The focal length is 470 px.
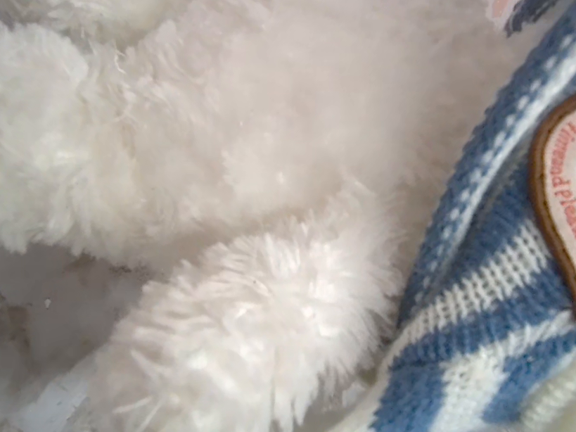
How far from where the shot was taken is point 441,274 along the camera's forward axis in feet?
0.28

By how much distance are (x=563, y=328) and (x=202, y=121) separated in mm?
76

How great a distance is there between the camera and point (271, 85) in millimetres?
104

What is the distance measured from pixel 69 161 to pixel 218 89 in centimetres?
3.4

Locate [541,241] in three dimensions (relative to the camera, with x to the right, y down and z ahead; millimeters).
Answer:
(40, 4, 78)

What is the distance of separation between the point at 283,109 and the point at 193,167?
0.074 feet

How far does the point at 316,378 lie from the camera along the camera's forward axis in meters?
0.08

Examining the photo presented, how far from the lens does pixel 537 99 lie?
0.261ft

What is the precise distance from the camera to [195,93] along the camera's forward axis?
0.10 m

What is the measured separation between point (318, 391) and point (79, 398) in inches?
5.48

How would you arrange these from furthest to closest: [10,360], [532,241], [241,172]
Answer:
1. [10,360]
2. [241,172]
3. [532,241]

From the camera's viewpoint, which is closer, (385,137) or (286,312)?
(286,312)

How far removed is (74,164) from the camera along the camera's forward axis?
9.7 centimetres

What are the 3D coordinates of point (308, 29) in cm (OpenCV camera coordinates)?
(0.4, -3.9, 11.0)

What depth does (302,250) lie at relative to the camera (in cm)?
8.6

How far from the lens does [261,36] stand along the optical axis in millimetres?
108

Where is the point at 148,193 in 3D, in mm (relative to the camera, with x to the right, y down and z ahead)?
(-31, -4, 101)

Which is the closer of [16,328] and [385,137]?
[385,137]

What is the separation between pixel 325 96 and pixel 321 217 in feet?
0.09

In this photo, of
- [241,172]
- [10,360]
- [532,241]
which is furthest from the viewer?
[10,360]

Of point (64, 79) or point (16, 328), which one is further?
point (16, 328)

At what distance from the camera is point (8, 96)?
9.0 cm
